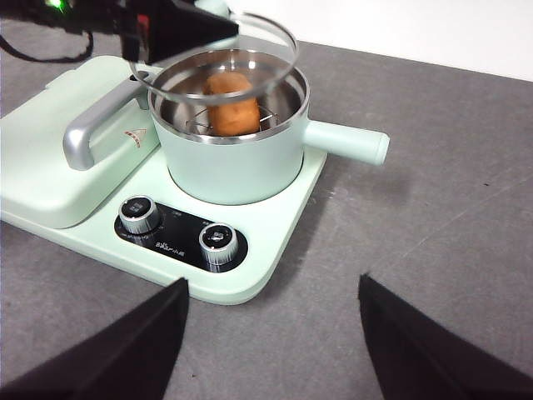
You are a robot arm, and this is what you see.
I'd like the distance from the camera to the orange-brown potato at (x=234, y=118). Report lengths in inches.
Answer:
14.4 inches.
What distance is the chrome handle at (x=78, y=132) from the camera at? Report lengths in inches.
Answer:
13.8 inches.
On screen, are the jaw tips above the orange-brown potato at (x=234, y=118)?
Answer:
No.
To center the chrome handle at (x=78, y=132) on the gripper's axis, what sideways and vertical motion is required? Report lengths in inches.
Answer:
Left: 7.1 inches, up: 0.1 inches.
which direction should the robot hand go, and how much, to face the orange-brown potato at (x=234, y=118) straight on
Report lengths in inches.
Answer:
Left: 1.5 inches, up: 0.5 inches.
